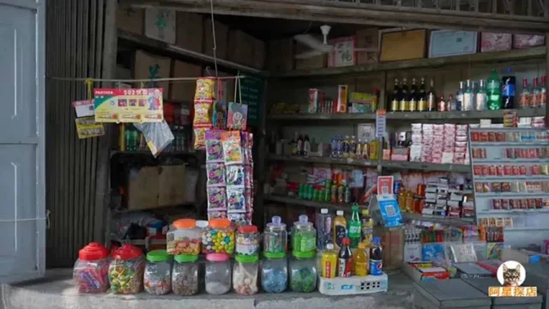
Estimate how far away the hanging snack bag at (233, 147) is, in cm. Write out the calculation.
Endpoints: (230, 130), (234, 164)
True size ≈ 22.4 cm
Size in the image = √((234 - 230)² + (164 - 130)²) = 34 px
Focal length ≈ 450 px
Depth = focal length × true size / size in the image = 450 × 22.4 / 34 = 296.5 cm
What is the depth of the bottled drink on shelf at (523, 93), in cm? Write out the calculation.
Endpoints: (525, 78), (523, 107)
True size ≈ 26.3 cm
Size in the image = √((525 - 523)² + (107 - 78)²) = 29 px
Depth = focal length × true size / size in the image = 450 × 26.3 / 29 = 408.1 cm
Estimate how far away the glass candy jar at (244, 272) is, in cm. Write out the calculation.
Endpoints: (245, 255), (245, 294)
True size ≈ 23.0 cm
Size in the image = 294 - 255 = 39 px
Depth = focal length × true size / size in the image = 450 × 23.0 / 39 = 265.4 cm
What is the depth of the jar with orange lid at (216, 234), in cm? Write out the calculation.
Endpoints: (218, 217), (218, 253)
True size ≈ 21.2 cm
Size in the image = 253 - 217 = 36 px
Depth = focal length × true size / size in the image = 450 × 21.2 / 36 = 265.0 cm
